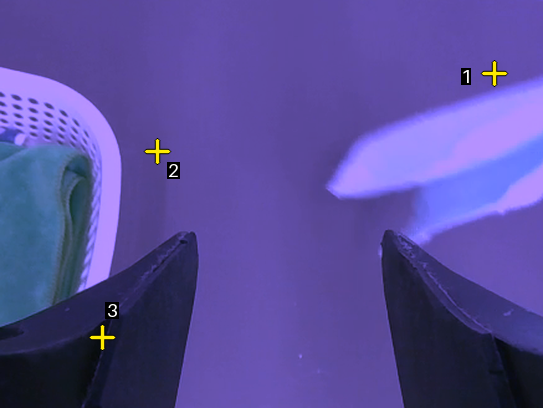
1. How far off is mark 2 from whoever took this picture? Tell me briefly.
Somewhere near 45.1 cm.
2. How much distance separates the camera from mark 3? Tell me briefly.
7.8 cm from the camera.
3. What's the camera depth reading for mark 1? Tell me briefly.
Close to 59.6 cm.
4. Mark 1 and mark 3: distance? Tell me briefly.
That's roughly 63.2 cm.
